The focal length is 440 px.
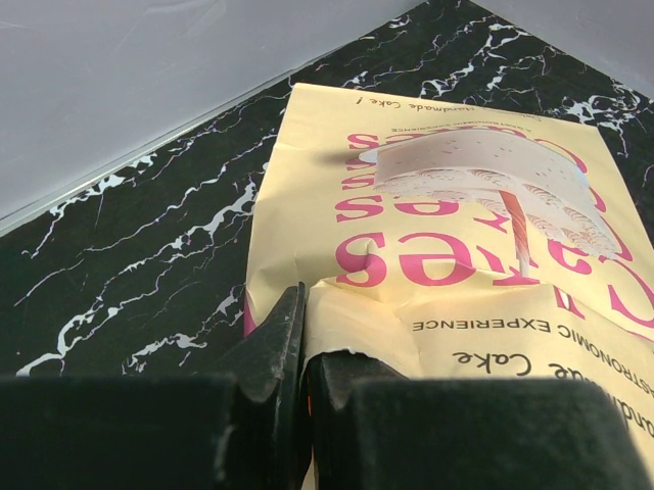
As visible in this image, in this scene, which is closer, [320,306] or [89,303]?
[320,306]

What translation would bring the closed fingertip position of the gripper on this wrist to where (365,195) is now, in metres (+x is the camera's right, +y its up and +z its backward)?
(0.023, 0.041, -0.035)

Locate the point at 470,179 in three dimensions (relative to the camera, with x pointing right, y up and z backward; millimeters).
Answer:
(59, 27, -185)

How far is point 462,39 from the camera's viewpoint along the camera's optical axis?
21.40 inches

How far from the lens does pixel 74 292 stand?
307 mm

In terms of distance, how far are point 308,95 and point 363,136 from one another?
0.173ft

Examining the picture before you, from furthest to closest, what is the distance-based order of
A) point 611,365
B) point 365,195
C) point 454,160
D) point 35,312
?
point 35,312 → point 454,160 → point 365,195 → point 611,365

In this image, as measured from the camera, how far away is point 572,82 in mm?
521

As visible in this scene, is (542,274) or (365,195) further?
(365,195)

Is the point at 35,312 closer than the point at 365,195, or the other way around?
the point at 365,195

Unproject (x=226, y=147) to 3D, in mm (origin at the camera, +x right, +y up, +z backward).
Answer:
(-92, 89, -400)

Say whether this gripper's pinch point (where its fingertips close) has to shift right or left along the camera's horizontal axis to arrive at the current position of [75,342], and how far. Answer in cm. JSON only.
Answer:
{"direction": "left", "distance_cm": 16.1}

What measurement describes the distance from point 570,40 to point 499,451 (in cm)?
65.9

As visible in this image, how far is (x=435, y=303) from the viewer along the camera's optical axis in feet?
0.428

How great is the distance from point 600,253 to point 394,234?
0.088 m

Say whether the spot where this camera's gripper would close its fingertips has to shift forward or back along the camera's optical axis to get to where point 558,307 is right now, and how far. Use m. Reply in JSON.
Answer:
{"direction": "back", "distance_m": 0.025}

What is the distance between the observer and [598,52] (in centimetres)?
54.8

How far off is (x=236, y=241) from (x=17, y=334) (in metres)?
0.162

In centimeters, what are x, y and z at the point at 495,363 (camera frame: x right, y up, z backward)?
(4.2, -3.0, -11.0)

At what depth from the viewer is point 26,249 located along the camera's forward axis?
0.321m

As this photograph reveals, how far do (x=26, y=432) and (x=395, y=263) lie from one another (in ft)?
0.382

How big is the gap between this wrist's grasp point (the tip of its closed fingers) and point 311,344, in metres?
0.046

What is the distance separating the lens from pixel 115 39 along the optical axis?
1.142 ft

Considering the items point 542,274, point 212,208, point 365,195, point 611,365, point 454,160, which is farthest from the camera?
point 212,208

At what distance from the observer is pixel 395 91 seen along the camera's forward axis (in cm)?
47.3

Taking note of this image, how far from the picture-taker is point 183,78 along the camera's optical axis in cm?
42.0

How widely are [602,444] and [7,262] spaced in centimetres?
38.0
